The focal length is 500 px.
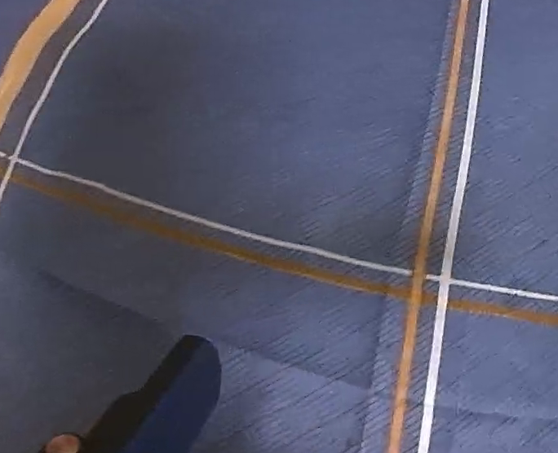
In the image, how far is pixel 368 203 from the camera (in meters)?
0.18

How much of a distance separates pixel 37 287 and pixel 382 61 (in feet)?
0.57

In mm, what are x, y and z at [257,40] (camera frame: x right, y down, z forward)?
(-13, -83, 217)

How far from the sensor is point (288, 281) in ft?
0.58

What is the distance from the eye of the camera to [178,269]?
18.6 cm

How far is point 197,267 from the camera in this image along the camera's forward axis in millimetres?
185

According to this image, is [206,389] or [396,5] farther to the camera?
[396,5]

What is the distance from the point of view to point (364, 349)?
16.5 centimetres

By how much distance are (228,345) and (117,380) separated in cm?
4.7

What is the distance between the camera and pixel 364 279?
6.81 inches

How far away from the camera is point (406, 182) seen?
0.598ft

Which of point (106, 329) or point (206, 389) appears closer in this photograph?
point (206, 389)

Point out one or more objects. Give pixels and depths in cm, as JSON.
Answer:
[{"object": "worktop", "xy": [253, 76], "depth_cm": 21.0}]

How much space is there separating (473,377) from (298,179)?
0.10 m

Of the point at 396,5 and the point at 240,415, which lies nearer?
the point at 240,415

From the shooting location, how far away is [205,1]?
0.760 ft

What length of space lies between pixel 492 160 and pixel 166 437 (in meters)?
0.15

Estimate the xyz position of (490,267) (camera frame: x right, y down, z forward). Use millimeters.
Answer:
(74, 15, 166)
